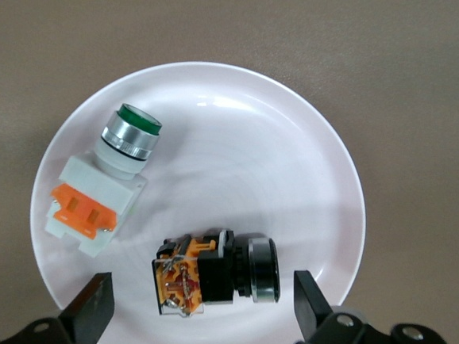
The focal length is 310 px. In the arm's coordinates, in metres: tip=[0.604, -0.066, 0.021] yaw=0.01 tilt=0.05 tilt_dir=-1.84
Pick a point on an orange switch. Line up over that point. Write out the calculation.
Orange switch: pixel (214, 272)
Where the gripper would land: (203, 276)
Gap right in the picture: about 0.006 m
Gap up in the picture: about 0.004 m
Picture right, in the arm's axes = (cos(yaw), sin(yaw)) = (cos(0.01), sin(0.01)) = (1.000, 0.010)
Picture up, in the arm's axes = (-sin(yaw), cos(yaw)) = (-0.010, 1.000)
Move = gap right * picture right + gap up * picture up = 0.006 * (1.000, 0.010) + 0.004 * (-0.010, 1.000) = (0.006, 0.004) m
New position = tip + move = (0.604, -0.066) + (0.006, 0.004) = (0.610, -0.062) m
Distance to move = sqrt(0.006^2 + 0.004^2) = 0.007 m
Lined up before the move (within 0.02 m)? 0.007 < 0.02, so yes
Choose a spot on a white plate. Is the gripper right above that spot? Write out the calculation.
White plate: pixel (301, 157)
Where the gripper would land: (203, 276)
Gap right in the picture: about 0.056 m
Gap up in the picture: about 0.061 m
Picture right, in the arm's axes = (cos(yaw), sin(yaw)) = (cos(0.01), sin(0.01)) = (1.000, 0.010)
Picture up, in the arm's axes = (-sin(yaw), cos(yaw)) = (-0.010, 1.000)
Move = gap right * picture right + gap up * picture up = 0.056 * (1.000, 0.010) + 0.061 * (-0.010, 1.000) = (0.055, 0.062) m
New position = tip + move = (0.604, -0.066) + (0.055, 0.062) = (0.659, -0.004) m
Distance to move = sqrt(0.055^2 + 0.062^2) = 0.083 m
Lined up (within 0.02 m)? 0.083 >= 0.02, so no
